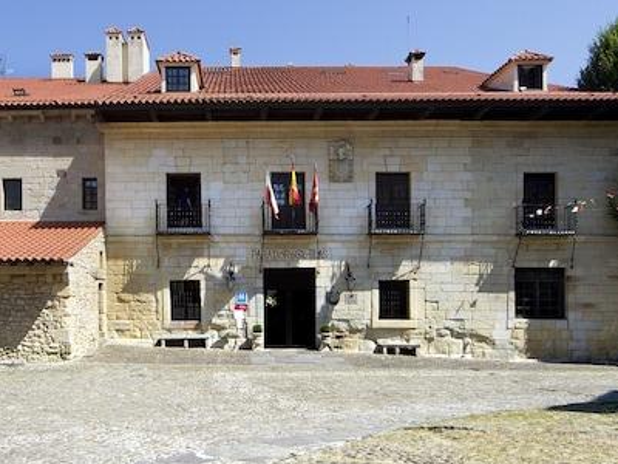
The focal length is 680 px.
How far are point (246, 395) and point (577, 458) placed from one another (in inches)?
267

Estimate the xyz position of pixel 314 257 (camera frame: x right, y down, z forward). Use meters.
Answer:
(0.09, 0.85, 21.52)

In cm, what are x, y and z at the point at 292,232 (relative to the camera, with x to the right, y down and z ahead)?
(-58, 8, 2137)

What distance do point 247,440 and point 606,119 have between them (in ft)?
59.7

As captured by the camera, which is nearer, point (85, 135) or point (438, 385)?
point (438, 385)

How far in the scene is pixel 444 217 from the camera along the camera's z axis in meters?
22.1

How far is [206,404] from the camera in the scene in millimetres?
11416

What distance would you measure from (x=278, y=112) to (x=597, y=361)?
12658 mm

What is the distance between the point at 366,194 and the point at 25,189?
11.0 meters

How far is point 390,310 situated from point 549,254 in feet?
17.4

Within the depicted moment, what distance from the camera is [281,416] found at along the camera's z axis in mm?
10277

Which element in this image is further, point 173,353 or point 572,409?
point 173,353

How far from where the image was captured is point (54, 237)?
1961 centimetres

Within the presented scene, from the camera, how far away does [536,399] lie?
12.7 metres

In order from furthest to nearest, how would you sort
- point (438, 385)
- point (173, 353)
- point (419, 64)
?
point (419, 64) > point (173, 353) > point (438, 385)

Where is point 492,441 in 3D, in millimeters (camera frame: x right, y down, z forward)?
(2084, 2434, 7920)

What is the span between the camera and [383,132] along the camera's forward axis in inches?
870

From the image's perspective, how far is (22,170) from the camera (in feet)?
71.1

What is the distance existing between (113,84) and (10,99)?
3906mm

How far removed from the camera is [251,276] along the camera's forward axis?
69.8 feet

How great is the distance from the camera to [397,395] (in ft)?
42.5

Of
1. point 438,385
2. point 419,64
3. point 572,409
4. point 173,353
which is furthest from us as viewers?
point 419,64
